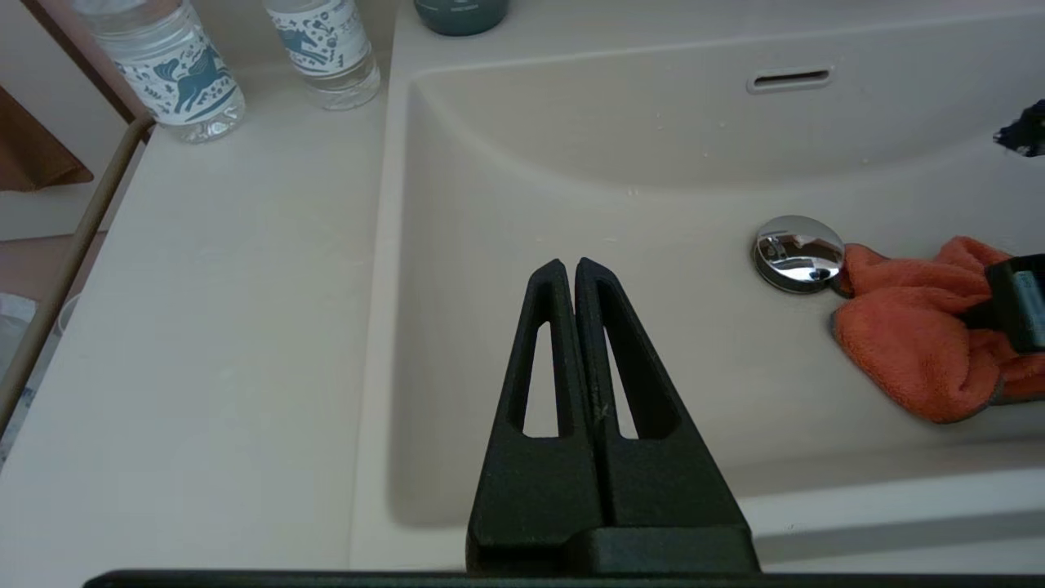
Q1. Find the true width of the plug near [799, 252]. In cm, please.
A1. That'd be about 6.8 centimeters.

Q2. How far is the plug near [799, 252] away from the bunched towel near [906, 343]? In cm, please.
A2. ~9.9 centimeters

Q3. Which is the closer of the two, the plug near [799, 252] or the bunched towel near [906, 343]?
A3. The bunched towel is the nearer one.

